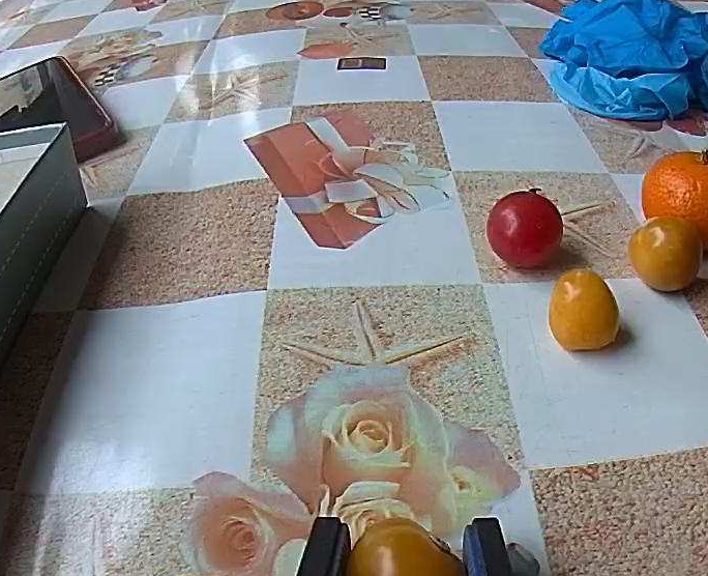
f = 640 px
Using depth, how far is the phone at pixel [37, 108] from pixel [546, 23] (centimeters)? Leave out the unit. 32.2
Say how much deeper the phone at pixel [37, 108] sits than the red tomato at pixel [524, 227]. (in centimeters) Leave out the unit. 12.6
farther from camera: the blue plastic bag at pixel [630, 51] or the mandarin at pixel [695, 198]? blue plastic bag
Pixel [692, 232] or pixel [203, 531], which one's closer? pixel [203, 531]
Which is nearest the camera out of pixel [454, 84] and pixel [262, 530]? pixel [262, 530]
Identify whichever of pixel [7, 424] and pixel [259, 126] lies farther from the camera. pixel [259, 126]
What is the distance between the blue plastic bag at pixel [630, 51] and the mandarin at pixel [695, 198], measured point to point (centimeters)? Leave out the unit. 13.3
